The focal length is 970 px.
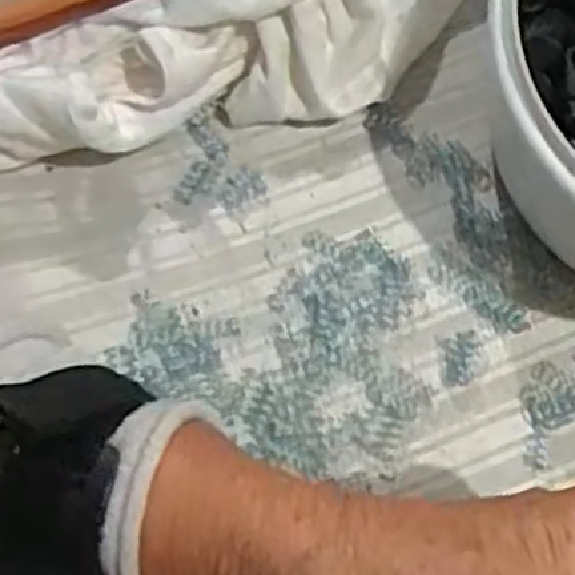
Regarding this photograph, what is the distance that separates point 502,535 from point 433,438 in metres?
0.092

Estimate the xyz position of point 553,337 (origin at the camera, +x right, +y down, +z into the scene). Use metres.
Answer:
(0.090, 0.017, 0.329)

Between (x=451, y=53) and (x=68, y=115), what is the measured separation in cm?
14.5

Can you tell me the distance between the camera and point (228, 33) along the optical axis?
337 millimetres

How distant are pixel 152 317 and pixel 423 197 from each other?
105 millimetres

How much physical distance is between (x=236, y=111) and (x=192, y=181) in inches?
1.21

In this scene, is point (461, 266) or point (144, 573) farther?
point (461, 266)

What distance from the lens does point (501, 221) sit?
33.5 centimetres

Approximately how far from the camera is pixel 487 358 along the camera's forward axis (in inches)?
12.90

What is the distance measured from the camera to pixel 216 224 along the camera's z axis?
0.343 meters

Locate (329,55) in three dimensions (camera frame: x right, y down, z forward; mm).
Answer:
(15, -84, 343)

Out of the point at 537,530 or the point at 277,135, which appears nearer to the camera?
the point at 537,530

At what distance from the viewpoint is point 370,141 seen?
353 mm

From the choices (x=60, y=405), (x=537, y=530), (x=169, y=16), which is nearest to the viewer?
(x=537, y=530)

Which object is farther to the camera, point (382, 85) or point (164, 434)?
point (382, 85)

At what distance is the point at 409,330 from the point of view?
33.1 cm

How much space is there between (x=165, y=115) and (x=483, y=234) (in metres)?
0.119

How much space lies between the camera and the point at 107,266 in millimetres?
336

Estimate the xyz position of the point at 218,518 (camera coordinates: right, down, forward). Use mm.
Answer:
(-16, 55, 237)

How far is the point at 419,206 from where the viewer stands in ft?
1.132

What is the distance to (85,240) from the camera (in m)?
0.341

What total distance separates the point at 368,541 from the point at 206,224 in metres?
0.147

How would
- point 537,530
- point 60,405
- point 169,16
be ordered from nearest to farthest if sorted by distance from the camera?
point 537,530, point 60,405, point 169,16
